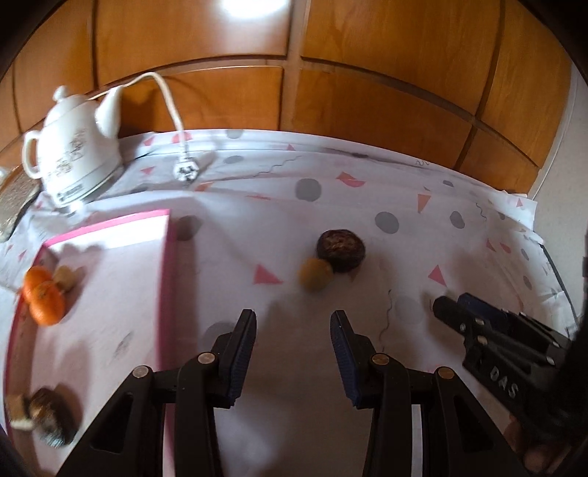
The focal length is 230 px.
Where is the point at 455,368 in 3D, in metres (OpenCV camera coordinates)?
(0.140, 0.098, 0.139)

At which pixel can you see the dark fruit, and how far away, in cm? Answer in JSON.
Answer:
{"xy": [340, 250], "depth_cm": 18.5}

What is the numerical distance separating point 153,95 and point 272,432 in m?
0.47

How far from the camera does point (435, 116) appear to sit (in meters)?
0.30

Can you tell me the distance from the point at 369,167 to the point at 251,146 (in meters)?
0.19

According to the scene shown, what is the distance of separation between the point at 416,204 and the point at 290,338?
0.784 feet

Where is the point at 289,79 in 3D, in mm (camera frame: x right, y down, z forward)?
(-4, -279, 277)

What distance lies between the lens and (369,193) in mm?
254

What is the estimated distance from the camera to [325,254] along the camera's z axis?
18.4 centimetres

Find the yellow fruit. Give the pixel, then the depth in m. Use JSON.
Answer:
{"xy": [314, 272], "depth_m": 0.167}

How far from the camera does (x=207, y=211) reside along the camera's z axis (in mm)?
209

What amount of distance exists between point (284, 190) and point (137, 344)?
0.21m

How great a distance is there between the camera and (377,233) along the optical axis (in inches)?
9.28

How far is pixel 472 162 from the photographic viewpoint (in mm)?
355

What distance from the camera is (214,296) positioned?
0.16 meters

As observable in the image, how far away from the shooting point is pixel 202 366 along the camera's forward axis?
0.07 metres

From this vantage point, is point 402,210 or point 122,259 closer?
point 122,259

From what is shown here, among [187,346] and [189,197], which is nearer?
[187,346]

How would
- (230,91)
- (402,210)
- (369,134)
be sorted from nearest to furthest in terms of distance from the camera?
(402,210) < (230,91) < (369,134)
